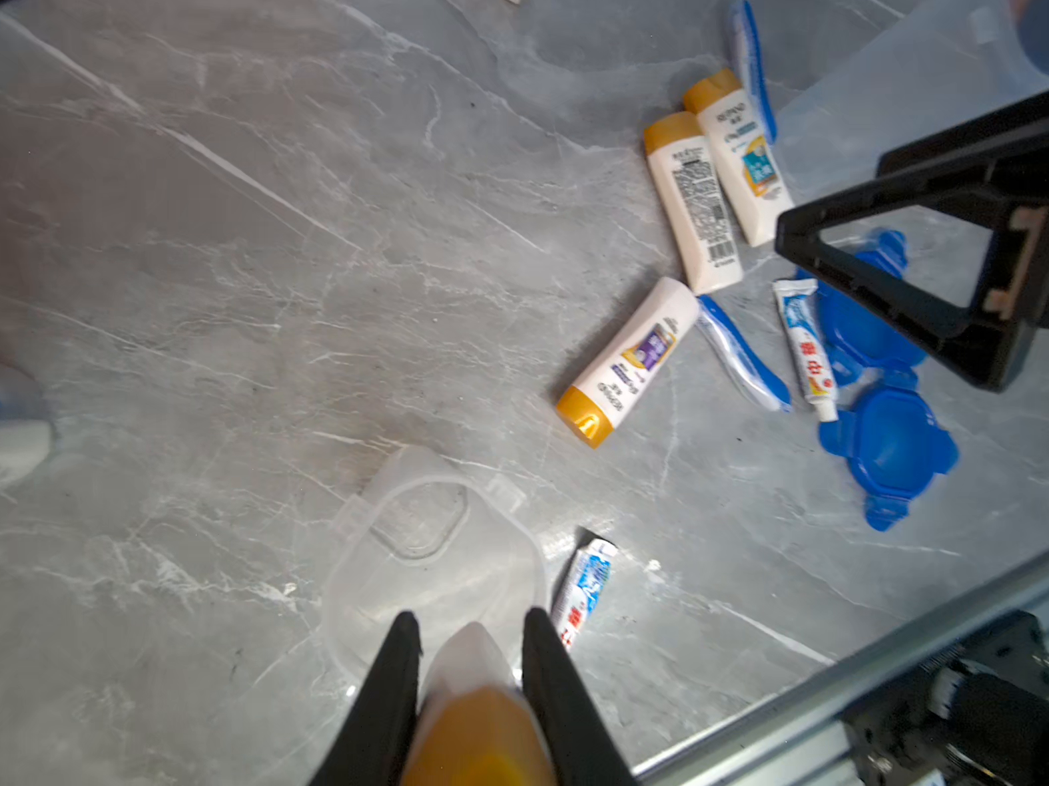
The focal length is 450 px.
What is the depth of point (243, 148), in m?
0.28
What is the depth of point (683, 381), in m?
0.33
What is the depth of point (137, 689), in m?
0.26
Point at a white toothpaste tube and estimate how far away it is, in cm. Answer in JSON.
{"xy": [795, 293], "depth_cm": 34.5}
